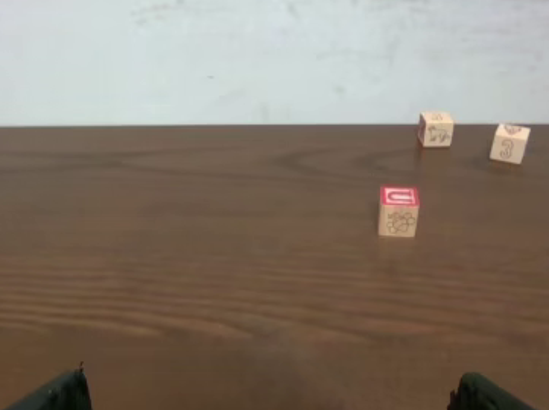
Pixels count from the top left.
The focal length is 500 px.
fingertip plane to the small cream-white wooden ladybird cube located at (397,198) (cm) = 29.4
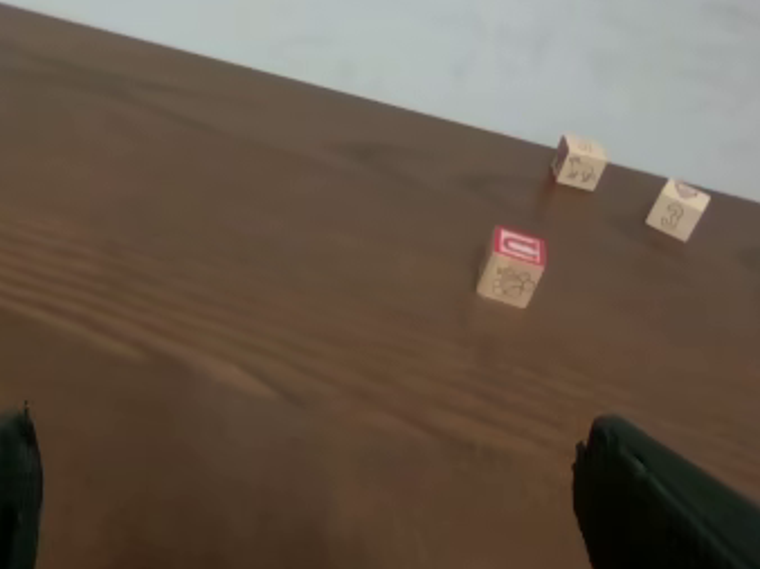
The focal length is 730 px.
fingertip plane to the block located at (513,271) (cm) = 27.5
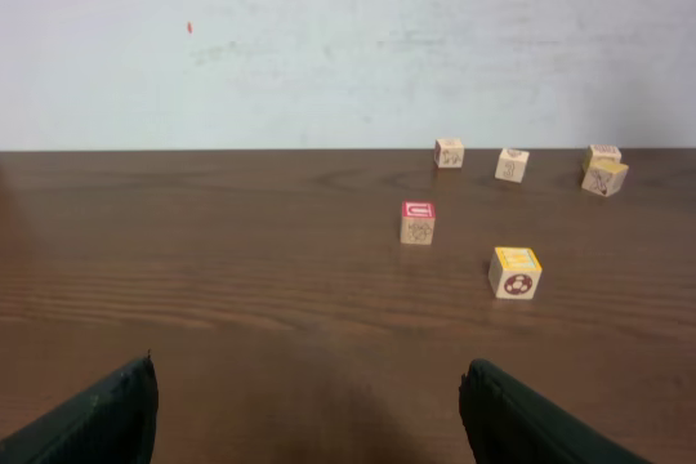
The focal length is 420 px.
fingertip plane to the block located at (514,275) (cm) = 20.7
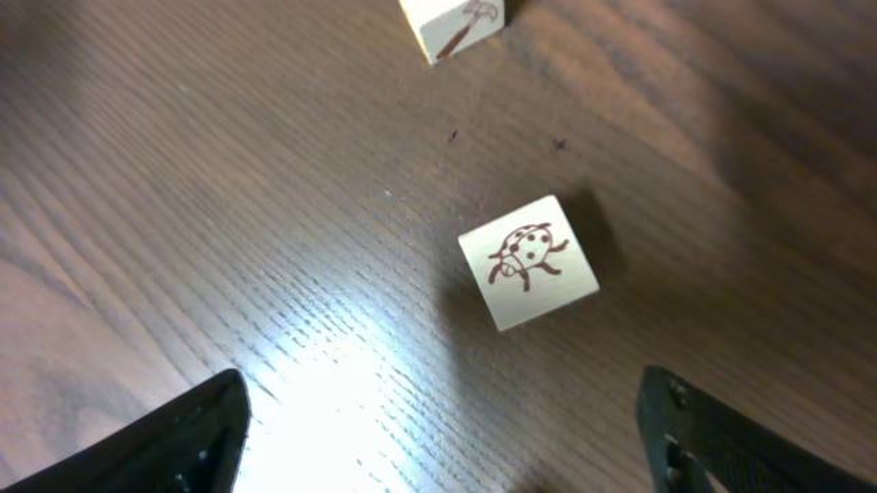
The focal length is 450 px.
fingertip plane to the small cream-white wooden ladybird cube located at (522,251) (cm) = 4.3
